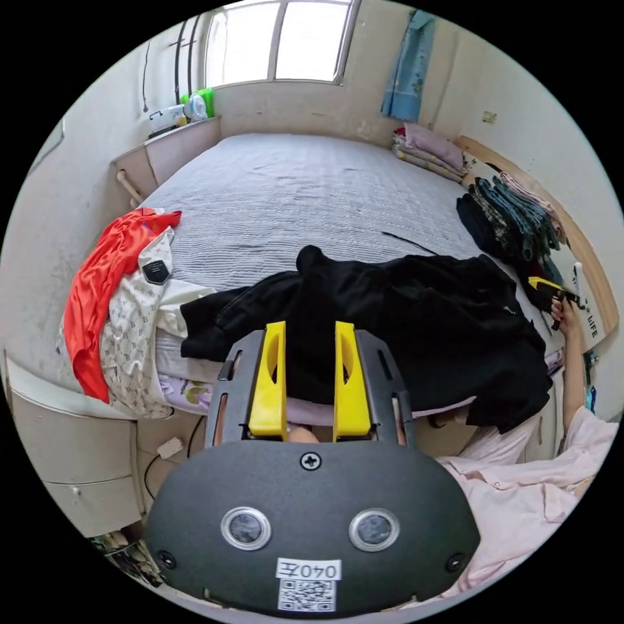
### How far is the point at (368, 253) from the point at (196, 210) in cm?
59.4 cm

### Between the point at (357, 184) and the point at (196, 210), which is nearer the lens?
The point at (196, 210)

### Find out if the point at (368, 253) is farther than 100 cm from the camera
No

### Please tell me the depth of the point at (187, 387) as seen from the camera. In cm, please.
27.5 cm

